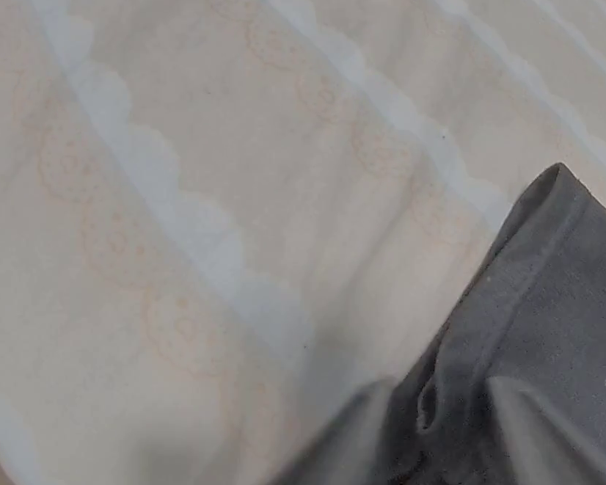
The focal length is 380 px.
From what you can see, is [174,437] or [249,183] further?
[249,183]

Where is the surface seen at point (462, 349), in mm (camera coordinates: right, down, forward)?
(44, 32, 102)

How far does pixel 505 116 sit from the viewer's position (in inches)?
5.38

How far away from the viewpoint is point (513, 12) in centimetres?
16.5

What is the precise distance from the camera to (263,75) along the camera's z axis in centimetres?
12.8

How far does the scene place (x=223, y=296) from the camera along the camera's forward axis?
10.5 centimetres

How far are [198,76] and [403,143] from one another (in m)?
0.073

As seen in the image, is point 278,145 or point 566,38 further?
point 566,38

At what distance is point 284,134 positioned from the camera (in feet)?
0.399

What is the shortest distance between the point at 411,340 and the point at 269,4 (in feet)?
0.439

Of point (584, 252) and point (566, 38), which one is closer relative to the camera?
point (584, 252)

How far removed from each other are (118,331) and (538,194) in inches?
5.71

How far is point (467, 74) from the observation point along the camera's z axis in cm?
14.1

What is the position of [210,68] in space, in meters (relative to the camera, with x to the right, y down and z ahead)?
(-0.034, -0.057, 0.127)

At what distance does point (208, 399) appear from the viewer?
0.318ft

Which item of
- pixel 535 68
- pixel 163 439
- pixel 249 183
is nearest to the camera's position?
pixel 163 439

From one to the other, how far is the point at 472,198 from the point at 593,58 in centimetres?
15.2

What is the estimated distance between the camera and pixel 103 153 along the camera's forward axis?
11.3 cm

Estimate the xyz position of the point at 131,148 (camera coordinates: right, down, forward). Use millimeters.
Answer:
(-52, -26, 115)

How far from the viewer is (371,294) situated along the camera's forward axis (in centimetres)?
10.8

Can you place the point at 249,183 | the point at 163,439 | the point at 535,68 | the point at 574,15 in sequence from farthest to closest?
the point at 574,15, the point at 535,68, the point at 249,183, the point at 163,439

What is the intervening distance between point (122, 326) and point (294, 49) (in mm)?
105
